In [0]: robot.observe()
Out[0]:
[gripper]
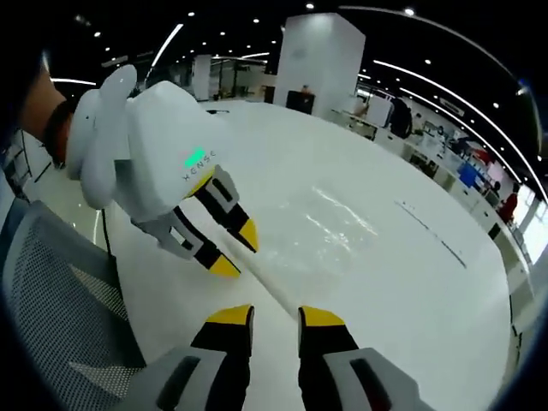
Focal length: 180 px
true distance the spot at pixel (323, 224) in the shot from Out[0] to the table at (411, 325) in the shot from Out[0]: 221 millimetres
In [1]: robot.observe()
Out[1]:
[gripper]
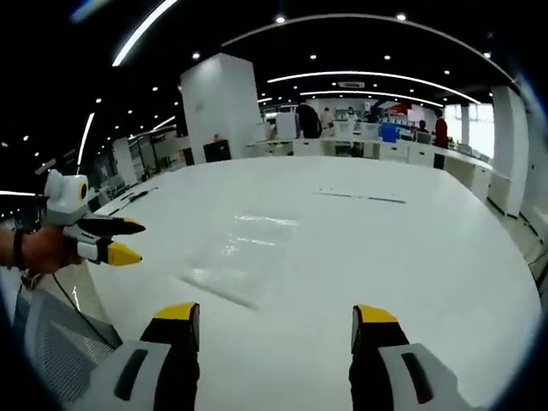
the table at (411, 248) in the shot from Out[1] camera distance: 262 millimetres
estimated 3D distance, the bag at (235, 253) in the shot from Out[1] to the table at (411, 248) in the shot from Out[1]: 333 millimetres
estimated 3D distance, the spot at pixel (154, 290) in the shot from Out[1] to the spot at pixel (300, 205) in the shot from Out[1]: 398 millimetres
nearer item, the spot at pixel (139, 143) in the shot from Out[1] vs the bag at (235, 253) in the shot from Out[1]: The bag at (235, 253) in the shot from Out[1]
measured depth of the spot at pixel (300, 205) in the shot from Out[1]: 477 millimetres
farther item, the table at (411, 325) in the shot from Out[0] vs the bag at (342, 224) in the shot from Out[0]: The bag
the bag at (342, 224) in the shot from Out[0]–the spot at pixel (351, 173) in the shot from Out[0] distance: 243 millimetres
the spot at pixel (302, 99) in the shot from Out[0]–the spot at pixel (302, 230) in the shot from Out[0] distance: 2622 millimetres
